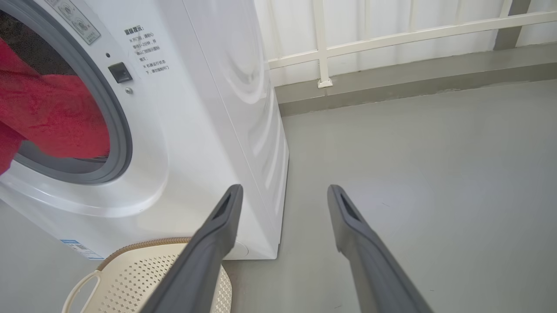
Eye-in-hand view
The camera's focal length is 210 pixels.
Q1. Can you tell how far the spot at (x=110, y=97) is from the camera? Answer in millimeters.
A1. approximately 278 millimeters

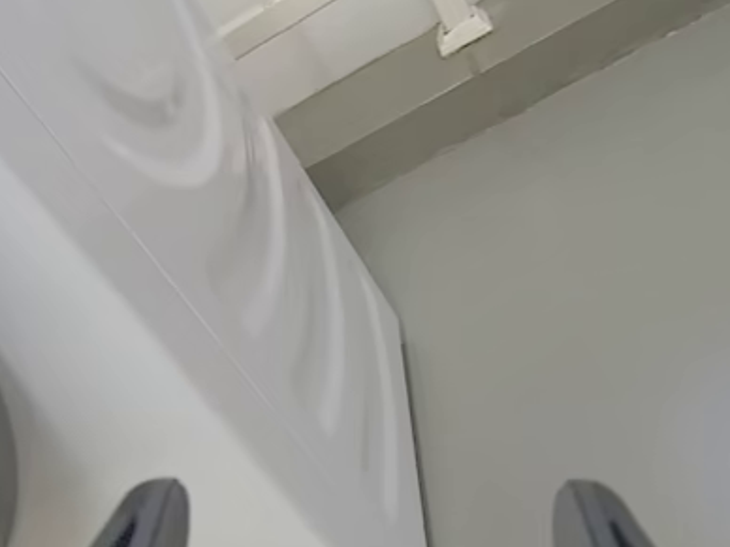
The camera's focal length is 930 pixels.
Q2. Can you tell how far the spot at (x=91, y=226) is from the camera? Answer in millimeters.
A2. approximately 427 millimeters

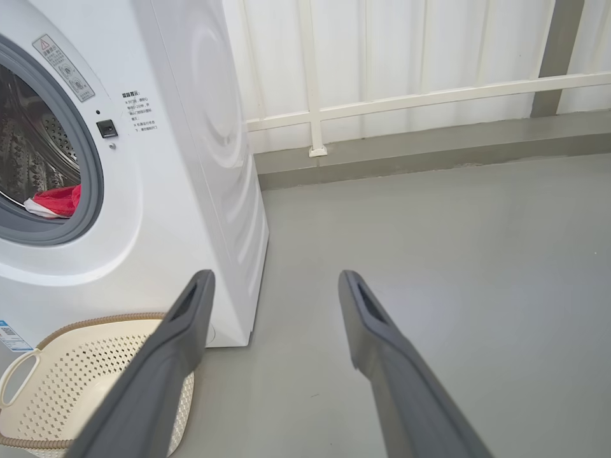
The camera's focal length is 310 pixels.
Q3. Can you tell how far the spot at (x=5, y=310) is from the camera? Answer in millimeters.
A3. approximately 535 millimeters

